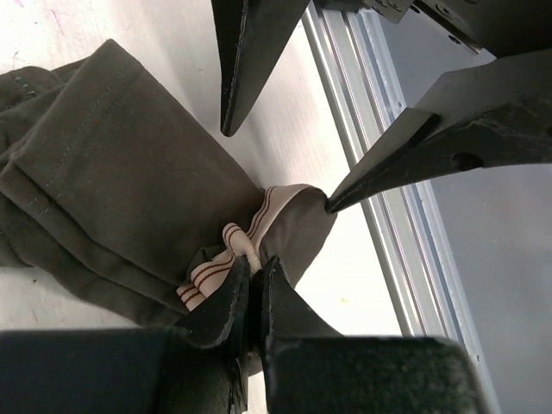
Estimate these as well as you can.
Depth-wise, the spot at pixel (x=476, y=237) or the spot at pixel (x=111, y=59): which comes first? Answer: The spot at pixel (x=111, y=59).
Depth-wise, the spot at pixel (x=373, y=393) or the spot at pixel (x=106, y=234): which comes first? Answer: The spot at pixel (x=373, y=393).
Depth-wise, the spot at pixel (x=295, y=158) or the spot at pixel (x=522, y=240): which comes first? Answer: The spot at pixel (x=295, y=158).
